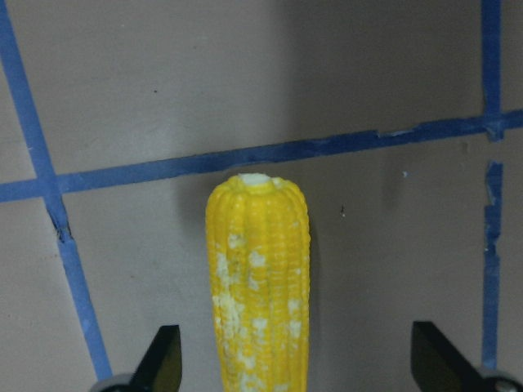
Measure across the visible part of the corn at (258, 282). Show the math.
Physical span ≈ 4.7 cm
Edges: (210, 282), (309, 282)
Span in pixels = 309 − 210 = 99 px
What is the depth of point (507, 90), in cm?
19.6
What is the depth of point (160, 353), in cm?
12.4
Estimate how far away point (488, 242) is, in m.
0.218
